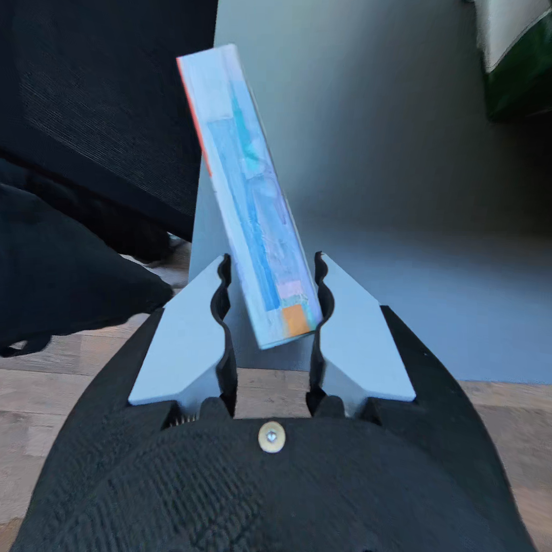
Q1. Which one's nearer, the spot at (87, 260) or the spot at (34, 59)? Answer in JSON.
A1. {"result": "spot at (34, 59)"}

Q2. Which one's nearer, the spot at (130, 3) or the spot at (101, 263)? Answer in JSON.
A2. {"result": "spot at (130, 3)"}

Q3. Which one's nearer, the spot at (308, 167) or the spot at (289, 294)? Answer in JSON.
A3. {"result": "spot at (289, 294)"}

Q4. Tell me how far into the scene the spot at (287, 145) sits, measured from the camera. Answer in meters. Answer in JSON.
A4. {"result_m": 0.210}

Q5. Please give distance of the spot at (130, 3) from the spot at (287, 145). Answer in meters. Answer in JSON.
A5. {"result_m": 0.205}

Q6. Could you tell me how far apart the spot at (87, 260) and the spot at (289, 294) really are? Answer in meters. Answer in JSON.
A6. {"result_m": 0.420}

